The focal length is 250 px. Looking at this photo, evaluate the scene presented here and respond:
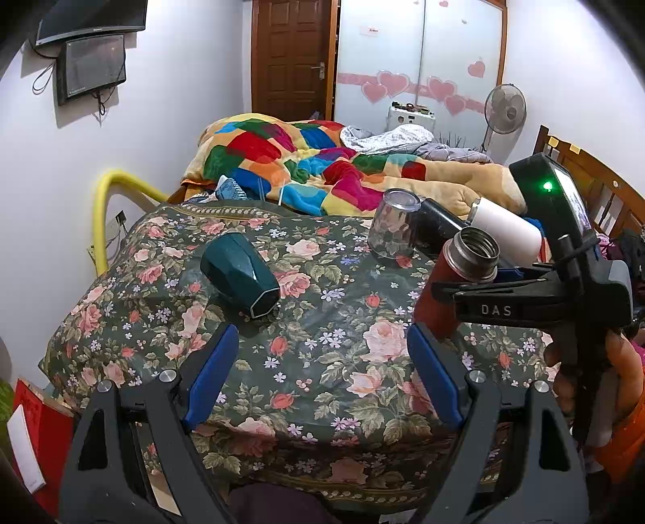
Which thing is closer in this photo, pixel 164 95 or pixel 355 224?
pixel 355 224

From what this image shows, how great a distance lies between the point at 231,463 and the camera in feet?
0.68

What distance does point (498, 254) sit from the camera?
0.18 m

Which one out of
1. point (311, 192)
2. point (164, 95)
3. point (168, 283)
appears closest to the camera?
point (168, 283)

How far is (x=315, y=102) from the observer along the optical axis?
7.778 ft

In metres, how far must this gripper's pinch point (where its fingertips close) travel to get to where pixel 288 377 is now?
0.14

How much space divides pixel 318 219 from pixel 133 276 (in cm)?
35.5

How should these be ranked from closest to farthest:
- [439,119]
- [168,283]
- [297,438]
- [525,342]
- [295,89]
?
[297,438] < [525,342] < [168,283] < [439,119] < [295,89]

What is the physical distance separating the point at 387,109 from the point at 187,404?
2320 mm

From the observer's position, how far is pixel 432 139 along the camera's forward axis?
1.01 meters

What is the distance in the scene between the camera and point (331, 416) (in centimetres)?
20.2

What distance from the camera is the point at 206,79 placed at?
5.020ft

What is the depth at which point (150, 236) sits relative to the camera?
1.453 ft

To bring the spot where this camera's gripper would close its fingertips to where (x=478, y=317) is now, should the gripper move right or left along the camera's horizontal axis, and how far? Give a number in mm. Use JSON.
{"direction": "right", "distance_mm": 101}

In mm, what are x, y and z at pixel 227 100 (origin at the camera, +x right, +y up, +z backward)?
(-975, 1612, -2007)

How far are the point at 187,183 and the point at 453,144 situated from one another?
2209 mm

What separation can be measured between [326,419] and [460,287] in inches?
6.68

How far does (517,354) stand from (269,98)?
3.04 metres

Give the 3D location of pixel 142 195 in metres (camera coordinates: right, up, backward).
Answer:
(-1.078, 0.380, -1.149)

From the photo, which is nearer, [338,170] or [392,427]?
[392,427]

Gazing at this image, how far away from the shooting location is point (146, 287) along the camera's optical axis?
33.5cm

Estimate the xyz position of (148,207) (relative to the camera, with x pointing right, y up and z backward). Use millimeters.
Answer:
(-1086, 321, -1236)

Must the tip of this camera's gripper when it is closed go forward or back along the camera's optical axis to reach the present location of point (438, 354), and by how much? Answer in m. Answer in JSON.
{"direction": "back", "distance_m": 0.040}

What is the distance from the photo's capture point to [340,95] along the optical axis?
5.961 feet

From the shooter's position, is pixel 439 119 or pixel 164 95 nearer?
pixel 164 95

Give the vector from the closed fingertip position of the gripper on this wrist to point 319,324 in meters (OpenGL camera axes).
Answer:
(-0.005, -0.040, -0.148)

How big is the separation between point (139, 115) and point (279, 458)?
1.64 meters
